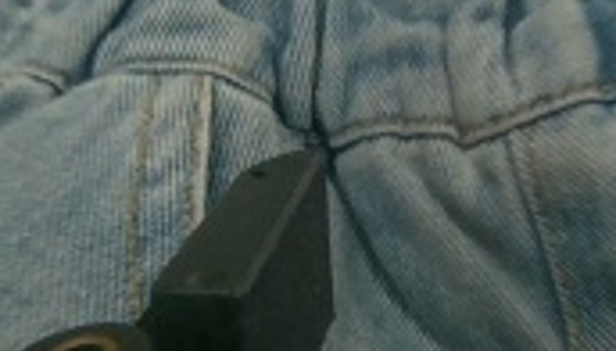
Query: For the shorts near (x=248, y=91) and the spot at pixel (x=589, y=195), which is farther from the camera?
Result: the shorts near (x=248, y=91)
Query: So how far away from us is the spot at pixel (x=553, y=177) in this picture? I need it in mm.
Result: roughly 124 mm
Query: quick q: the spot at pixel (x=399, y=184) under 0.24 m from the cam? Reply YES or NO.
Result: YES
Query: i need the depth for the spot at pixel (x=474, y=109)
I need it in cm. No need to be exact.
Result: roughly 15 cm
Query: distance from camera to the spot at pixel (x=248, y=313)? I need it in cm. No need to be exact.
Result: roughly 7 cm
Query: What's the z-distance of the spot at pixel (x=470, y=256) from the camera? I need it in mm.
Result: roughly 122 mm
